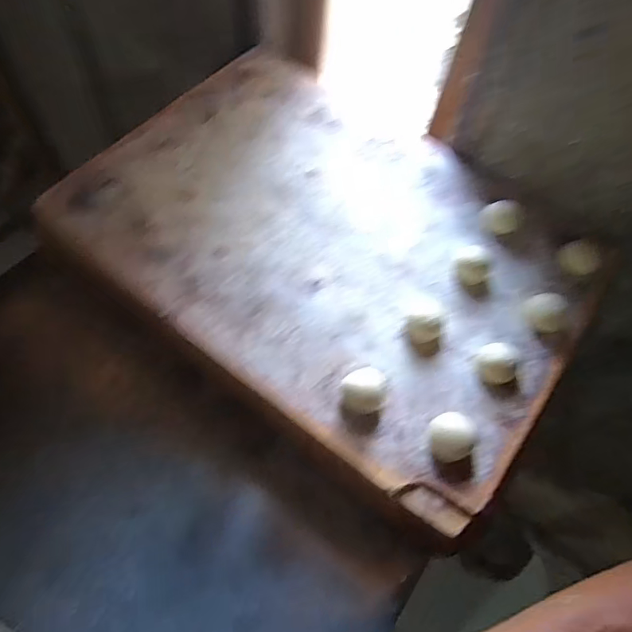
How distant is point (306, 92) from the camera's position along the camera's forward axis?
0.71 meters

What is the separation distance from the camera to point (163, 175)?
62.4 cm

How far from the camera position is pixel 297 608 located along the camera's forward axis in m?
0.48

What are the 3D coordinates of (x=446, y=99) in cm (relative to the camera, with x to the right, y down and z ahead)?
(19.4, -32.2, 70.3)

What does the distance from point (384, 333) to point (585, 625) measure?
0.31 metres

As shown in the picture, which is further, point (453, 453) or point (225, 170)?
point (225, 170)

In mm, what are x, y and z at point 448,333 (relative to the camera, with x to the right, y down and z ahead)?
(148, 19, 531)

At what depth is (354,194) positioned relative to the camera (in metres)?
0.63

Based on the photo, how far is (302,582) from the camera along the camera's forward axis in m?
0.49

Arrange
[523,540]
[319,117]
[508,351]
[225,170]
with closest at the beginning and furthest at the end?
[508,351] → [225,170] → [319,117] → [523,540]

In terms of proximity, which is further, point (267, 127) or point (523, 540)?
point (523, 540)

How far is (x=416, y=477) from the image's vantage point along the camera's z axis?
46.2 cm

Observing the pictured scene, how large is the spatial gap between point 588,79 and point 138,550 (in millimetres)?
733

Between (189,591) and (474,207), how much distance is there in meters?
0.56

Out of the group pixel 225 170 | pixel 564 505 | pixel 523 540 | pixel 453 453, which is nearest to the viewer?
pixel 453 453

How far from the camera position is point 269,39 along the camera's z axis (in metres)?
0.76

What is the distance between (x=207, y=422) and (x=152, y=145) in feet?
1.25

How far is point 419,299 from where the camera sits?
0.55m

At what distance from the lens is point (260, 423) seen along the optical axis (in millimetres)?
559

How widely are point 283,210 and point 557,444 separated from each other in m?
0.89

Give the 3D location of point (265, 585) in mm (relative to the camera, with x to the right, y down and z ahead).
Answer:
(-52, 277, 490)

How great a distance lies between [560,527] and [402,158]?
1049mm

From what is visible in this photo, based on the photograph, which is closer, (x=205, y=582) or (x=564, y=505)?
(x=205, y=582)
